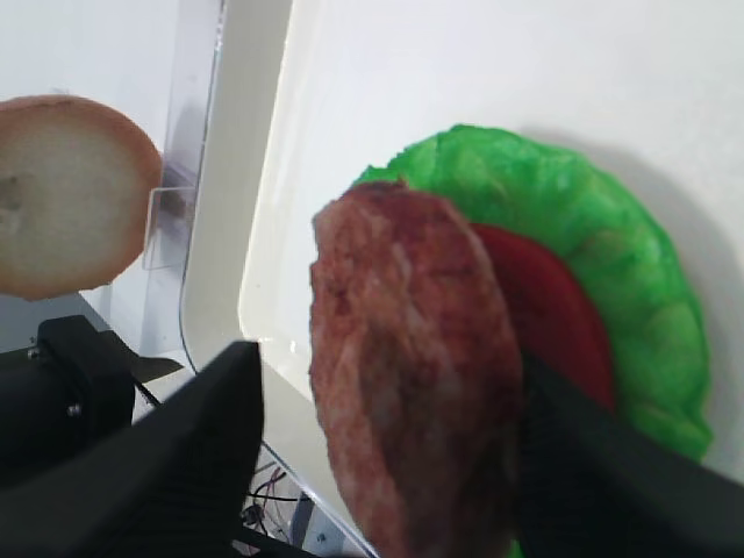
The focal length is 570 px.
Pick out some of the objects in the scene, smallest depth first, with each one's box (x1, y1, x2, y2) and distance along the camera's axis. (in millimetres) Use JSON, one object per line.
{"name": "green lettuce", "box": [358, 126, 713, 460], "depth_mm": 127}
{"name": "red tomato slice", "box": [472, 224, 615, 412], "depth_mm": 130}
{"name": "white tray", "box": [183, 0, 744, 520], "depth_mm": 141}
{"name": "bread bun", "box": [0, 95, 162, 300], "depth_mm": 249}
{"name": "clear plastic holder", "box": [140, 0, 227, 356], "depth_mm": 262}

